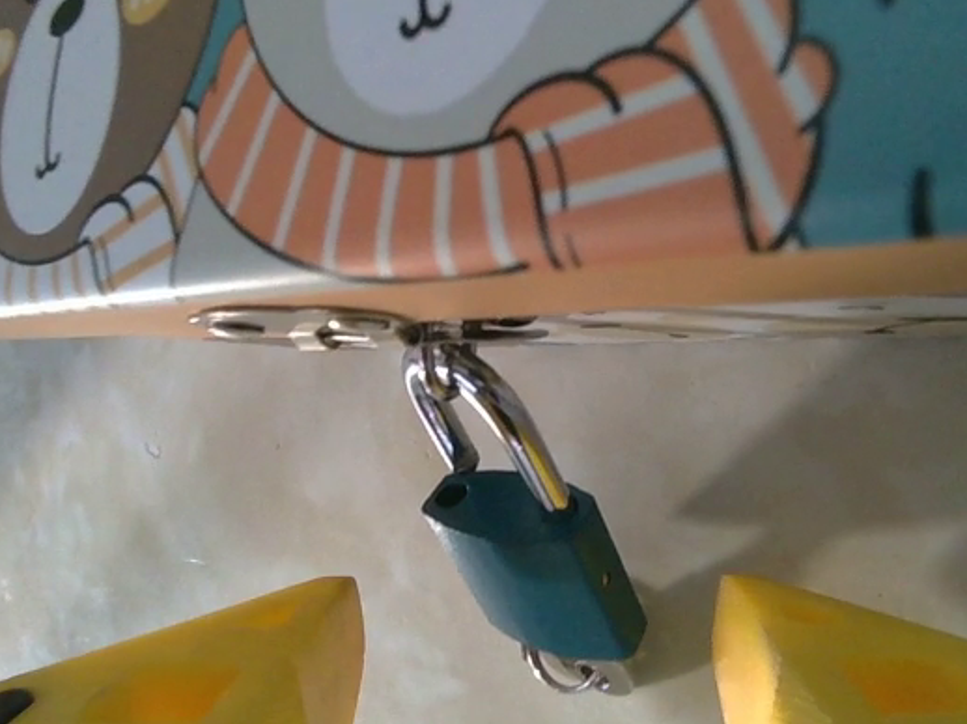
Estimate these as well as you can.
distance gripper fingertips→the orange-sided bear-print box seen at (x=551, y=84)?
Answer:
Approximately 2.9 in.
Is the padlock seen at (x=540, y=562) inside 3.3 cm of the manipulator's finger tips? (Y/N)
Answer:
Y.
